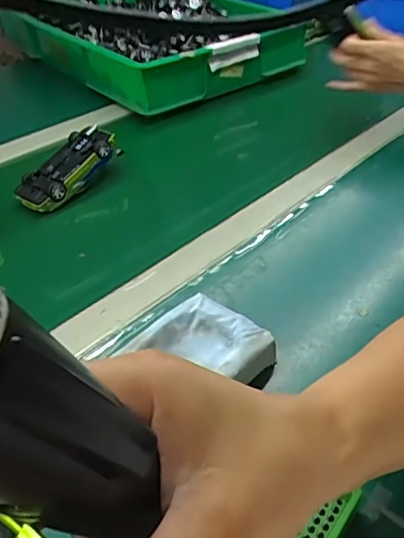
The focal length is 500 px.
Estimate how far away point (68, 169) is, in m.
0.557
